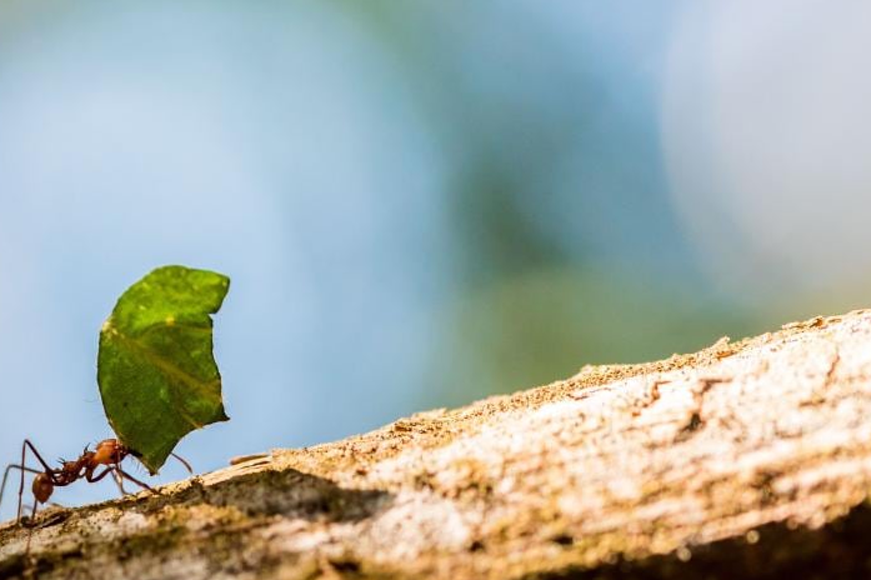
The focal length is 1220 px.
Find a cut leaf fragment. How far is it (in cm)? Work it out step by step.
Position in the image: (161, 360)
Edges: (148, 469), (178, 266)
Span in pixels = sqrt((178 - 148)^2 + (469 - 266)^2) = 205 px
True span: about 1.4 cm
Distance from the camera = focal length * true span / span in pixels = 1220 * 1.4 / 205 = 8.3 cm
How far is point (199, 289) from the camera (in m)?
0.08
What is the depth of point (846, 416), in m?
0.06
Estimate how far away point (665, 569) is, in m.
0.06
